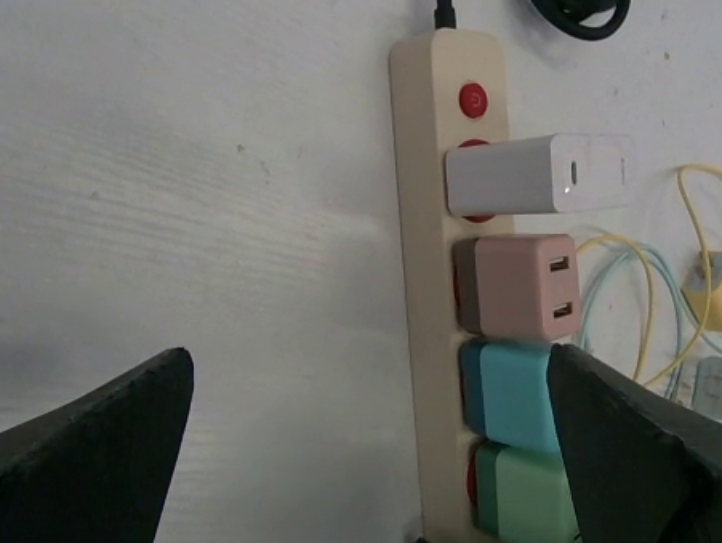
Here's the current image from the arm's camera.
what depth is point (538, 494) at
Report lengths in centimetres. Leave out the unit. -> 24.7
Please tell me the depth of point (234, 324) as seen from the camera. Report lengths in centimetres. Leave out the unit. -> 24.3
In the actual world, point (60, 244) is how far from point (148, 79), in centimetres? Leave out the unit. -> 6.3
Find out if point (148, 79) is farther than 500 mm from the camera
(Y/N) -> N
